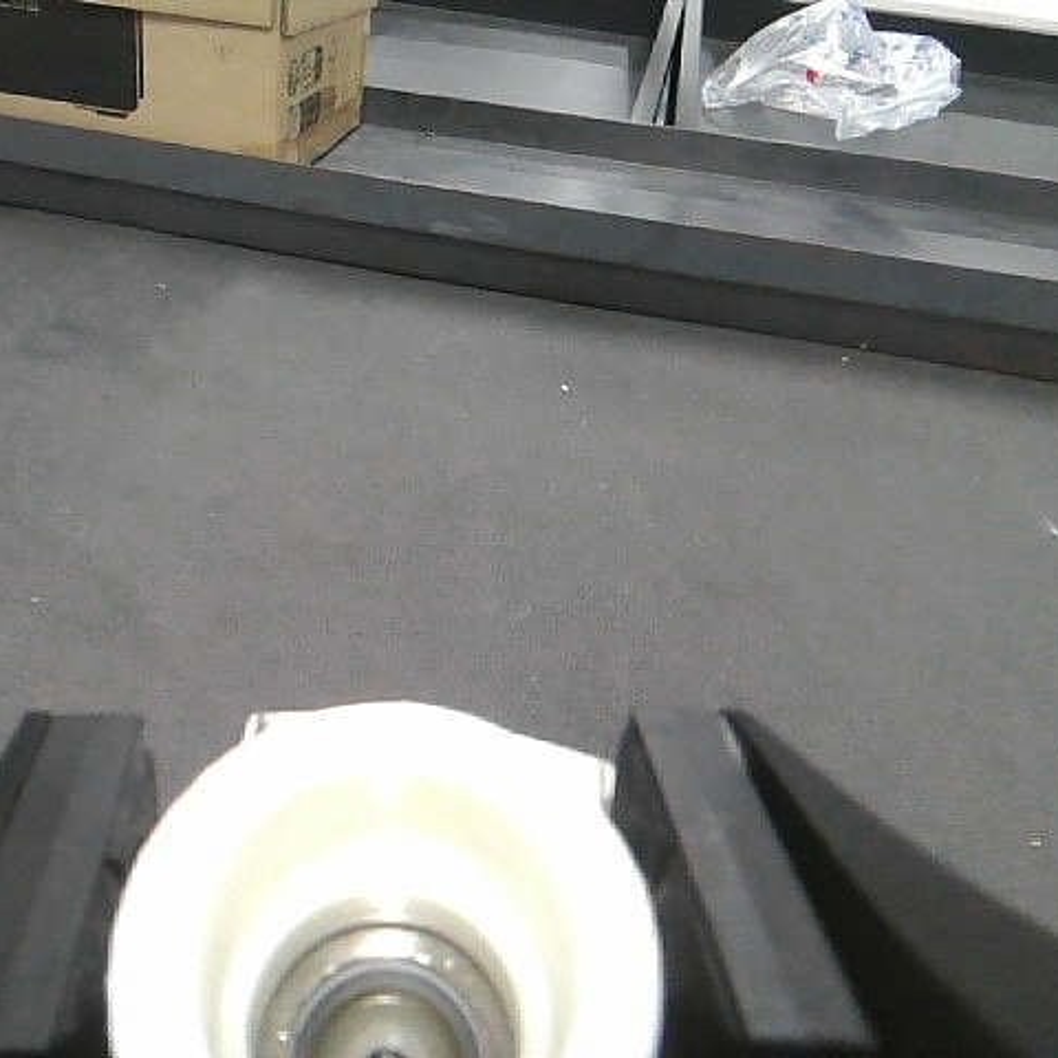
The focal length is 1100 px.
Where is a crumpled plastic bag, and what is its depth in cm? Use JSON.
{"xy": [825, 62], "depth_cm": 145.0}
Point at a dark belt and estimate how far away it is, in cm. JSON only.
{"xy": [230, 439], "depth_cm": 70.2}
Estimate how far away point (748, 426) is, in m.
0.74
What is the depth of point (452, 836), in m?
0.10
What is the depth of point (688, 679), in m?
0.57
